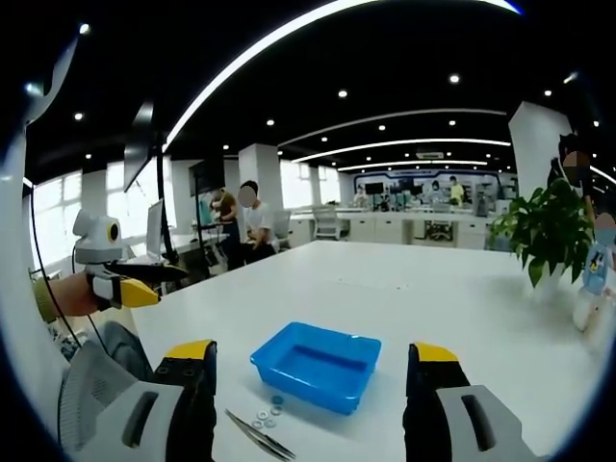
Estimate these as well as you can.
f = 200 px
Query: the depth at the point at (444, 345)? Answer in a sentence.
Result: In this image, the depth of the point at (444, 345) is roughly 28.8 centimeters.
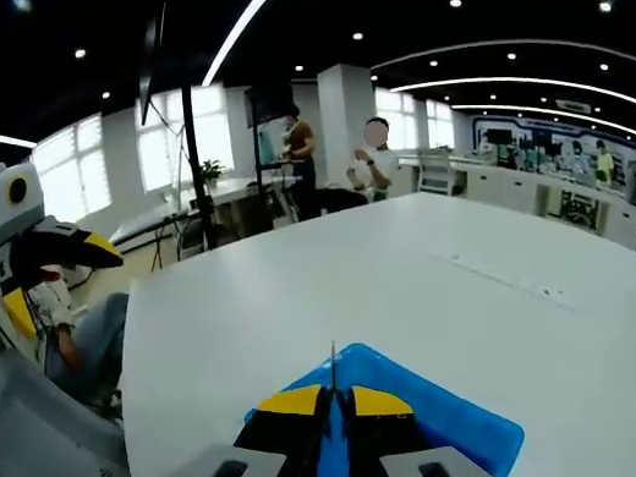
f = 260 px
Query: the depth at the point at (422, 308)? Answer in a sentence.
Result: In this image, the depth of the point at (422, 308) is roughly 32.9 centimeters.
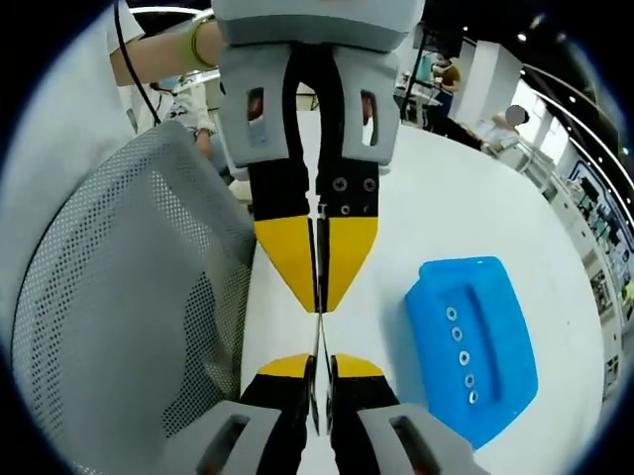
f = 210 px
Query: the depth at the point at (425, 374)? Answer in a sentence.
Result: In this image, the depth of the point at (425, 374) is roughly 14.4 centimeters.
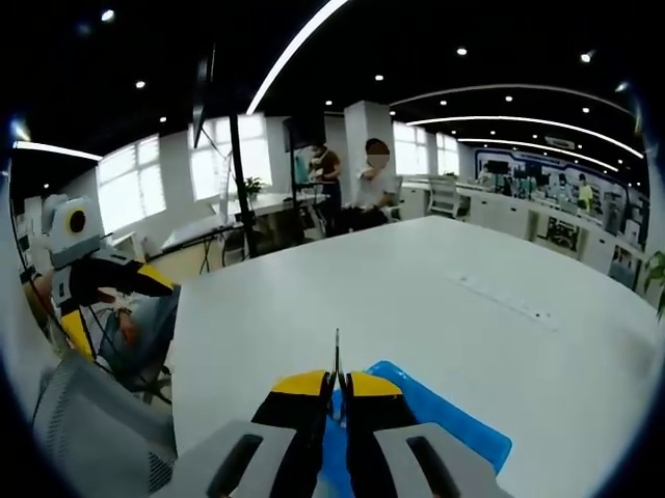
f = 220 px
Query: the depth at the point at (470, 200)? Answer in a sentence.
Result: In this image, the depth of the point at (470, 200) is roughly 233.5 centimeters.
